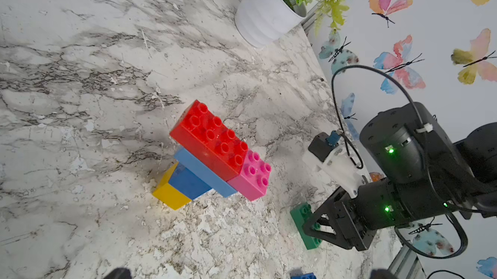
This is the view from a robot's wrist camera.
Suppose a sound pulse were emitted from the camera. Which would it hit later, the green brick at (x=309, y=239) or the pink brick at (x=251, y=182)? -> the green brick
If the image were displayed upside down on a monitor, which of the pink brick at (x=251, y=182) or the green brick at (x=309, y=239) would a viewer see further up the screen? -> the green brick
